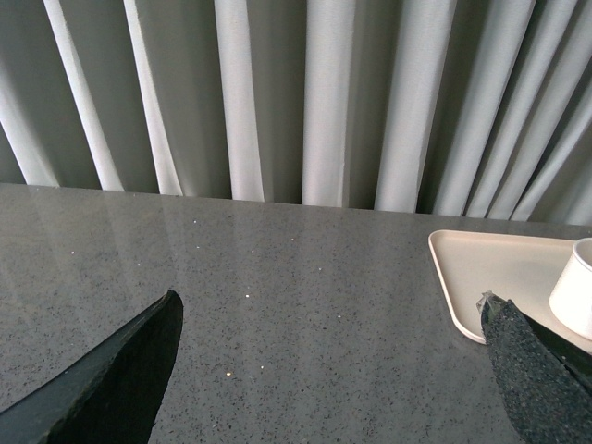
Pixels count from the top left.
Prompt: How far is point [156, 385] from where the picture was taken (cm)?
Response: About 8.6 centimetres

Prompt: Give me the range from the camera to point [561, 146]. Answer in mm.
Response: About 553 millimetres

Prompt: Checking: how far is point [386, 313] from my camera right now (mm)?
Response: About 439 millimetres

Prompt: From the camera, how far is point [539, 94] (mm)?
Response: About 515 millimetres

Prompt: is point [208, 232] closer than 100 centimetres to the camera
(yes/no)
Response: Yes

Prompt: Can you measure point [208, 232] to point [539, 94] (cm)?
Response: About 52.4 centimetres

